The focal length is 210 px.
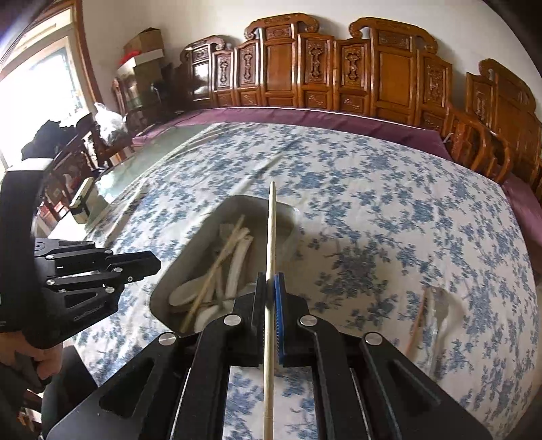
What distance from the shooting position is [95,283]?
105mm

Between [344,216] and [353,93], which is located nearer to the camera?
[344,216]

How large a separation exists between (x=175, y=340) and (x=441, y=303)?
1.005 ft

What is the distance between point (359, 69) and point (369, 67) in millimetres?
65

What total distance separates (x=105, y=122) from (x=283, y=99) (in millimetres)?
1532

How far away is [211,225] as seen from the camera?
11.39 inches

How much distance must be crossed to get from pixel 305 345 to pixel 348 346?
1.7 cm

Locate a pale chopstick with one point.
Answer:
[271, 237]

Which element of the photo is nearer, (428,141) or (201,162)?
(201,162)

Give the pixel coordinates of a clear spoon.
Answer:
[440,304]

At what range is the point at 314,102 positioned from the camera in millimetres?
1073

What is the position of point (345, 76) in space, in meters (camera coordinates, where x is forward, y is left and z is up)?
(0.893, -0.428, 0.862)

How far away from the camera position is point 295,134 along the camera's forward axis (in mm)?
560

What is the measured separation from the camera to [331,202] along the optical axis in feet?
1.156

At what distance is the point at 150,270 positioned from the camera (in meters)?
0.171

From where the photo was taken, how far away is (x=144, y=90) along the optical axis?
127.5 cm

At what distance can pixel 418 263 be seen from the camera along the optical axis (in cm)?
24.6

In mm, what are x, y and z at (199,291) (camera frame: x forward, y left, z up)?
(248, 90, -81)

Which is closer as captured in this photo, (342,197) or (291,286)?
(291,286)
